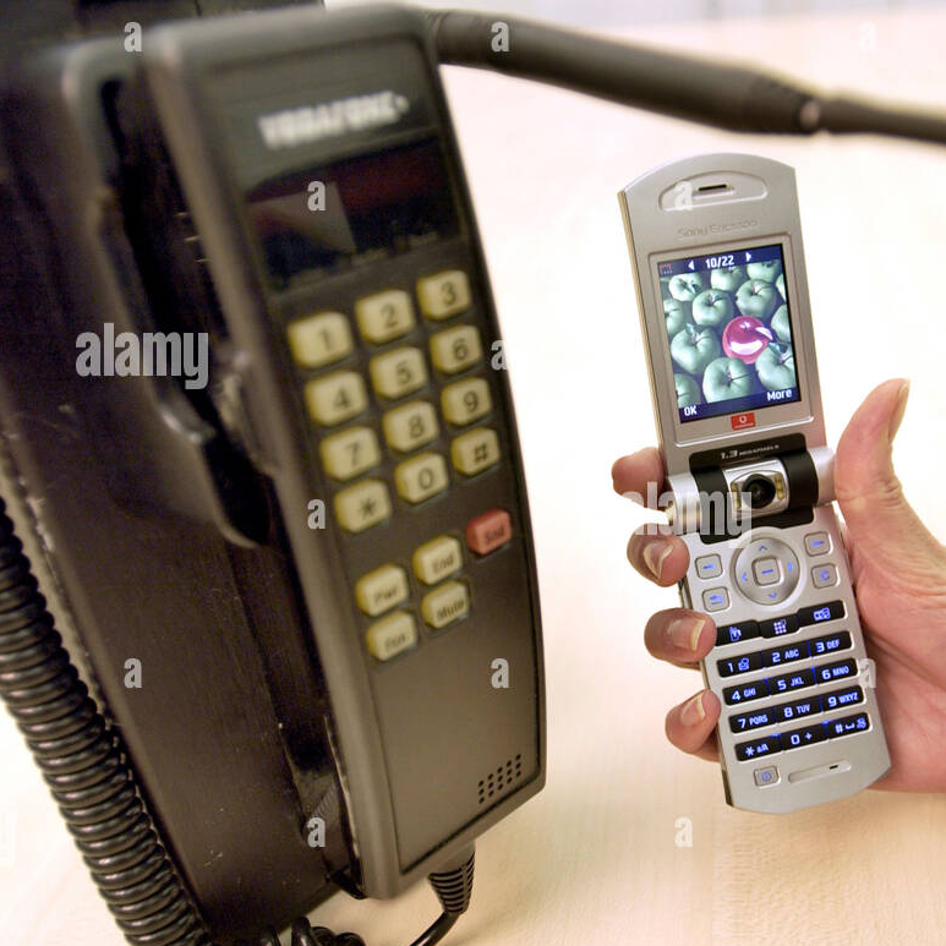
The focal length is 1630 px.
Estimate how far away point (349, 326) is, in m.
0.357
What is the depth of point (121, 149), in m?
0.340
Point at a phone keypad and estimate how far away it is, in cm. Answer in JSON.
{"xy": [404, 444], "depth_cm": 37.5}
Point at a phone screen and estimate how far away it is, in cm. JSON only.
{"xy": [351, 212], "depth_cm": 35.4}
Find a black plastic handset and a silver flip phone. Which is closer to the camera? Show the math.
Black plastic handset: pixel (367, 404), depth: about 36.4 cm
Silver flip phone: pixel (753, 479), depth: about 49.0 cm
Depths: 36.4 < 49.0
Answer: black plastic handset
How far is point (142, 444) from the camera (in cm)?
35.9
